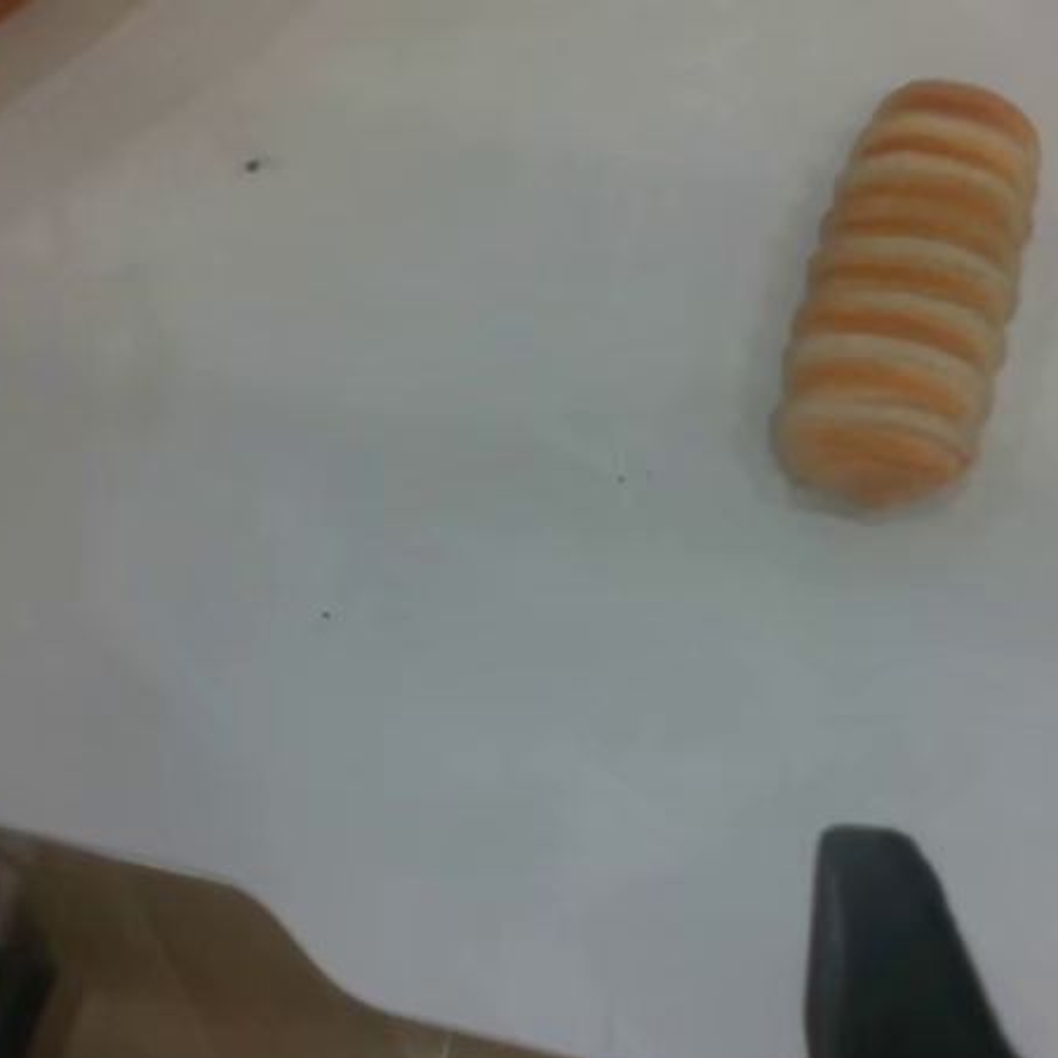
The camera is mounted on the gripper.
**Exceeds 20 centimeters in width: the bread at (908, 320)?
(A) Yes (B) No**
B

**How long is the bread at (908, 320), measured along its longest visible side?
(A) 14.2 centimeters (B) 27.3 centimeters**
A

